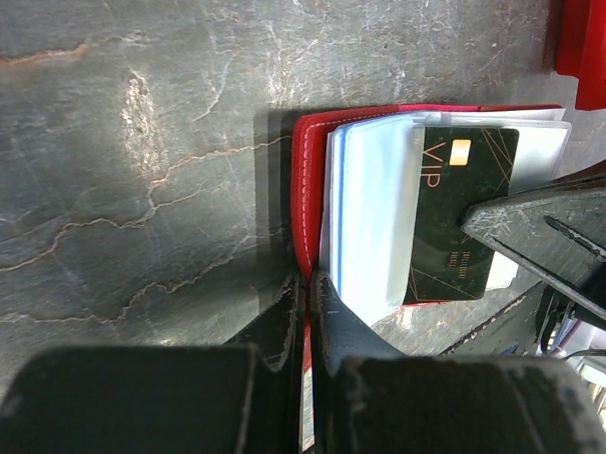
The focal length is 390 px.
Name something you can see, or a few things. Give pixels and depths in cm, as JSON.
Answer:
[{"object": "dark card", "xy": [458, 217], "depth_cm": 17.6}, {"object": "card holder", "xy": [306, 178], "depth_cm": 12.6}]

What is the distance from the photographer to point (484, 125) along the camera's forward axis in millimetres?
163

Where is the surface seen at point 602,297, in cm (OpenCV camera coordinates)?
(13.8, 3.2, 17.5)

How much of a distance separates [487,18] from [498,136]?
0.197 ft

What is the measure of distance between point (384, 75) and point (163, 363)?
0.459ft

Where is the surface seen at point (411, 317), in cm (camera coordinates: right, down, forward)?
(6.3, 5.3, 22.7)

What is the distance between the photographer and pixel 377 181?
0.15 metres

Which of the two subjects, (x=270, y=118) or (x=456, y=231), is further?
(x=456, y=231)

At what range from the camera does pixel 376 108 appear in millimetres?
145

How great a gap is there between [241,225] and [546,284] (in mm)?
384

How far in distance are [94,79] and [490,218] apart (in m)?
0.16

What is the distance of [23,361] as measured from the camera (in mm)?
100

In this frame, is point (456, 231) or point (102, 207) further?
point (456, 231)

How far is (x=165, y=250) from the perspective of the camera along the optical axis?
0.12m

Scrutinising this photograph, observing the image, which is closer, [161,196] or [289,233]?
[161,196]

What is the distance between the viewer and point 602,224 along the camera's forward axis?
170mm

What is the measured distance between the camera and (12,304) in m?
0.09

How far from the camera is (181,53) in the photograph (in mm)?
99
